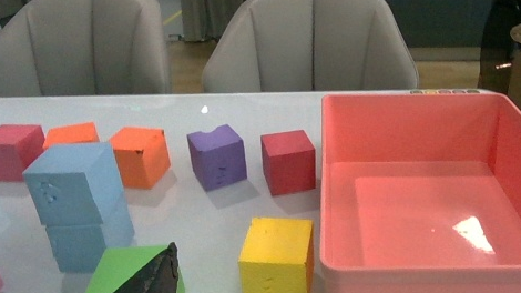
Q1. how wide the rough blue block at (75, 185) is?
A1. Approx. 8.6 cm

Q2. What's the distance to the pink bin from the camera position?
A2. Approx. 56.6 cm

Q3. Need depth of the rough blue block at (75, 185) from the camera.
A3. Approx. 40.4 cm

